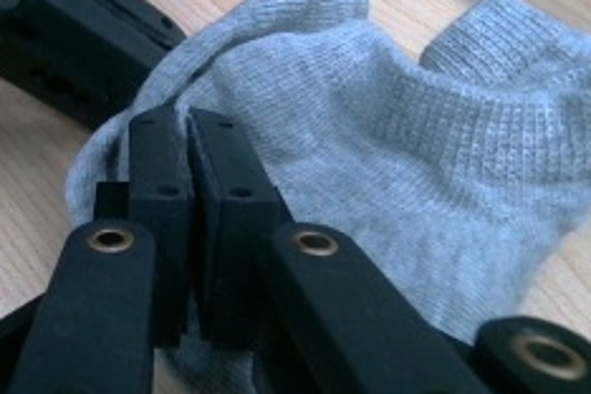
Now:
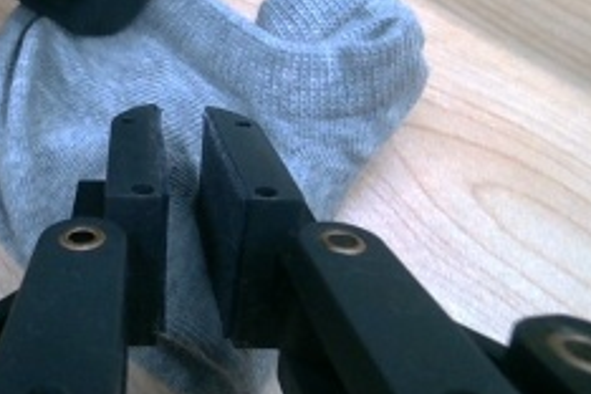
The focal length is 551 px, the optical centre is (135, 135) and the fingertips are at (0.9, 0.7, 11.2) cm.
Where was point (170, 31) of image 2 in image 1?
[323, 93]
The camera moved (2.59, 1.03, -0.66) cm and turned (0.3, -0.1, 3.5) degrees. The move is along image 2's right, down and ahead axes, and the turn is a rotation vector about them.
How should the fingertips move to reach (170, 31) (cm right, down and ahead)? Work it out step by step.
Match in image 1: (323, 93)
Lens distortion: small
Without the rotation = (323, 93) rotated by (-0.3, 0.1, -3.5) degrees = (321, 84)
Shift in x = 321 - 170 = 151 px
Pixels from centre = 321 - 135 = 186 px
Depth = (focal length * move right - pixels from centre * move ahead) / shift = (551 * 2.59 - 186 * (-0.66)) / 151 = (1427.09 - (-122.76)) / 151 = 1549.85 / 151 = 10.3 cm
Right of the camera = (x - centre x) * depth / focal length = (170 - 135) * 10.3 / 551 = 0.7 cm
Down from the camera = (y - centre y) * depth / focal length = (31 - 135) * 10.3 / 551 = -1.9 cm
Offset = (right, down, depth) - fingertips = (0.7, -1.9, 10.3) - (0.9, 0.7, 11.2) = (-0.2, -2.6, -0.9) cm
Between the fingers? no
